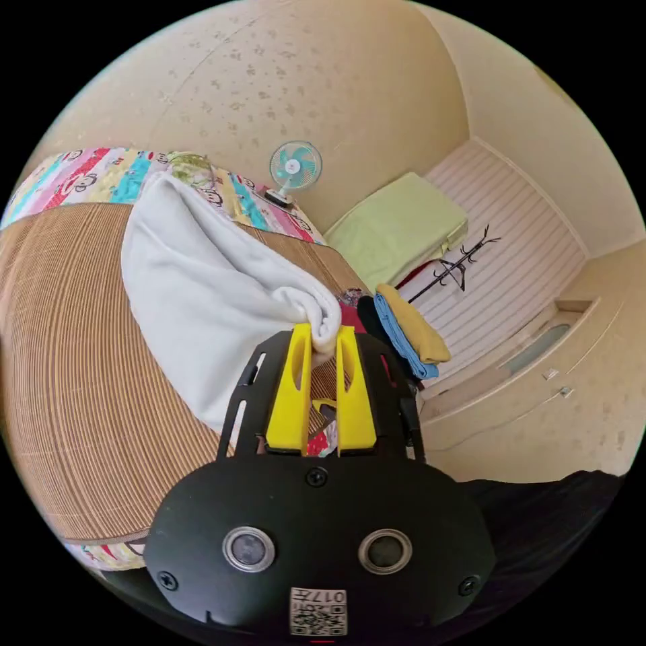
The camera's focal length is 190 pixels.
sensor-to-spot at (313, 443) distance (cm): 40
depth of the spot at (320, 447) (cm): 40
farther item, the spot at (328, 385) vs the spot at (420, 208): spot at (420, 208)
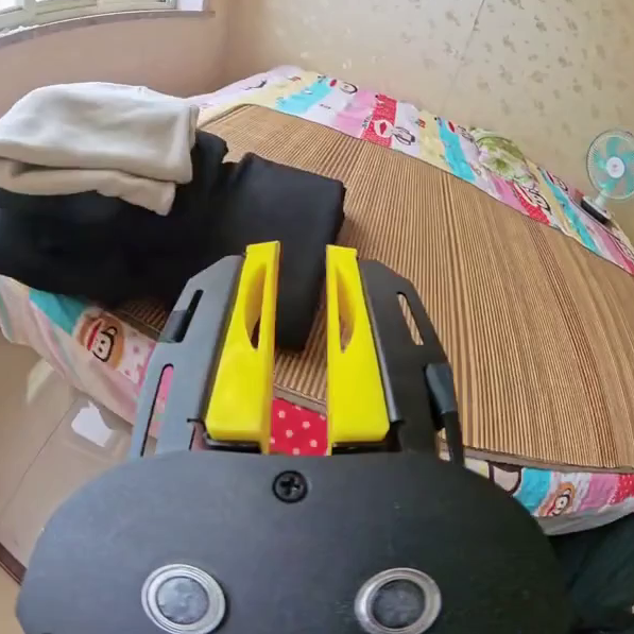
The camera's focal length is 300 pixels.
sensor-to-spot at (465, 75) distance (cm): 115
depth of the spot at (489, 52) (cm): 101
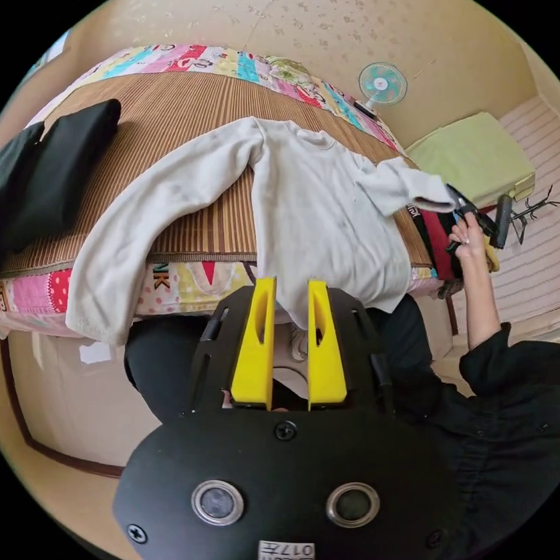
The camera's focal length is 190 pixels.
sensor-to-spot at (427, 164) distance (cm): 150
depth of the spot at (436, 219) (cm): 59
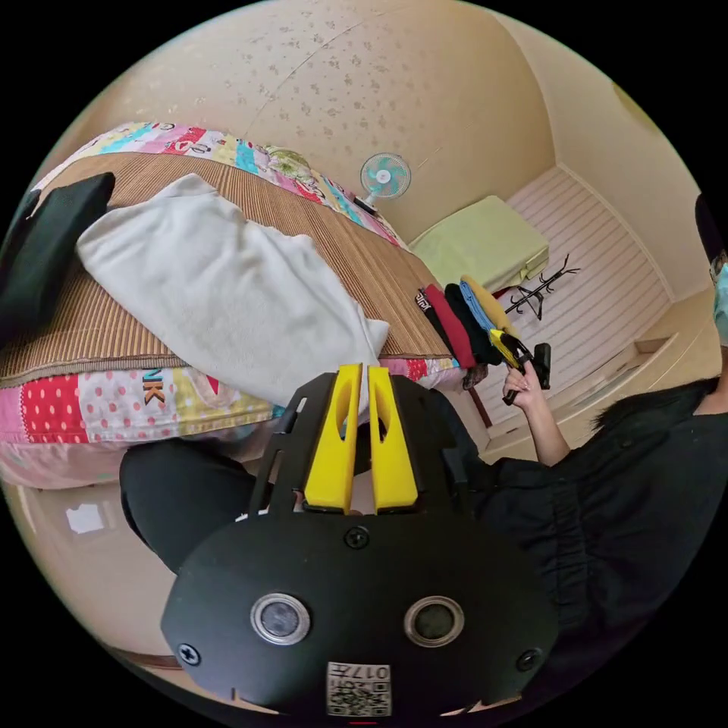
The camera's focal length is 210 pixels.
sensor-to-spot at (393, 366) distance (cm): 52
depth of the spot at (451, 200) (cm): 182
